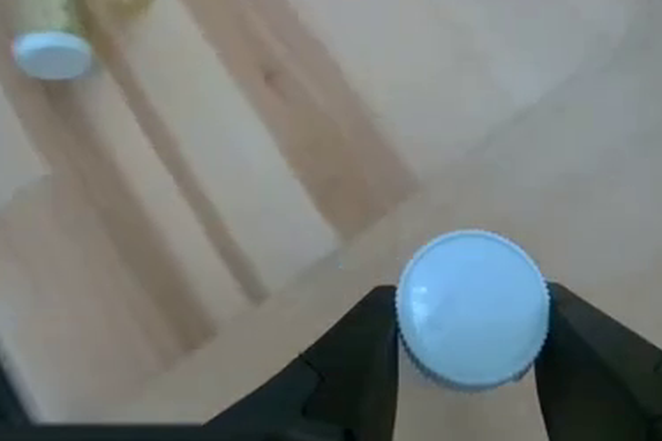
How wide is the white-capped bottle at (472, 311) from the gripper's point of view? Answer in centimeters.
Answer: Looks like 2.5 centimeters.
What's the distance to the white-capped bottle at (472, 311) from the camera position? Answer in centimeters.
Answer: It's roughly 9.3 centimeters from the lens.
